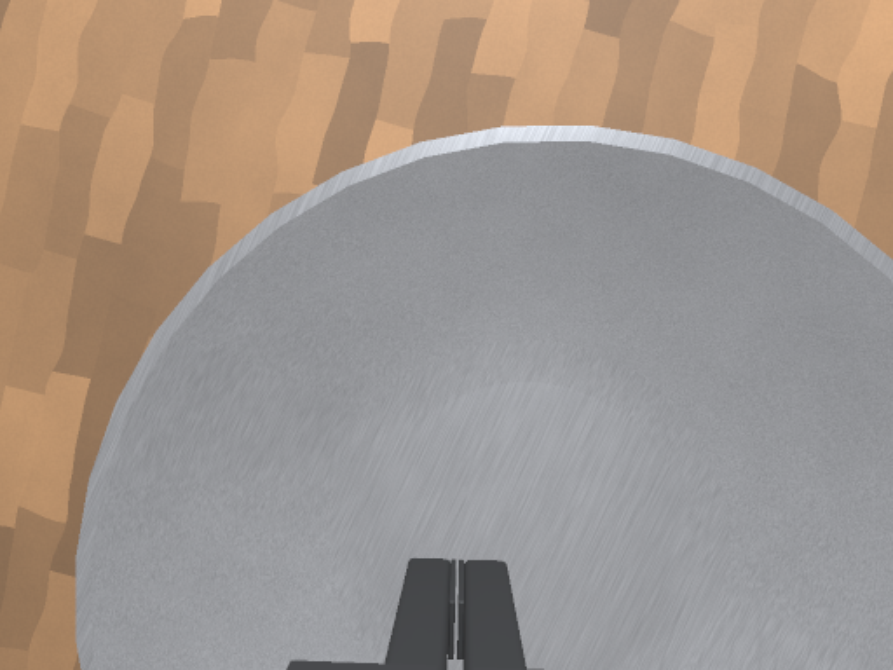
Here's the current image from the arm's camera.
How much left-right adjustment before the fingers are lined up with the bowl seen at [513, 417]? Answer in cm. right: 1.4
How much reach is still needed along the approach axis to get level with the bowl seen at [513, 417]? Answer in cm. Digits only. 2.3
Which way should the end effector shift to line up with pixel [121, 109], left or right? left
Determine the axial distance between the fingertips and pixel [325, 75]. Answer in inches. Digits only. 1.1
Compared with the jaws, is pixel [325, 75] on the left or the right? left
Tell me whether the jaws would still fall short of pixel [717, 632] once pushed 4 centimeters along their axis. No
